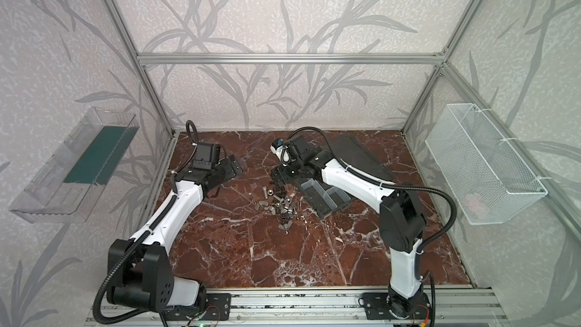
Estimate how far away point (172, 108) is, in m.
1.170
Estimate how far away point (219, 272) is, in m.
0.820
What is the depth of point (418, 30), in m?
0.913
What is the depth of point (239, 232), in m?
0.910
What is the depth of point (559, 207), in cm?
57.8
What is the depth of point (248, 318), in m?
0.743
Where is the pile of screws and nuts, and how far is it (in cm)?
(278, 203), 96.9 cm
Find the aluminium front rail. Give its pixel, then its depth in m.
(244, 307), 0.766 m
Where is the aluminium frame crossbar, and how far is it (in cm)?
(156, 57), 96.2 cm
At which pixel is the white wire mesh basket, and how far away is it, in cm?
(499, 191), 61.5 cm
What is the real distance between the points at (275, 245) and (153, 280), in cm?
52.0
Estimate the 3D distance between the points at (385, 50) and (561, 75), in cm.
50.5
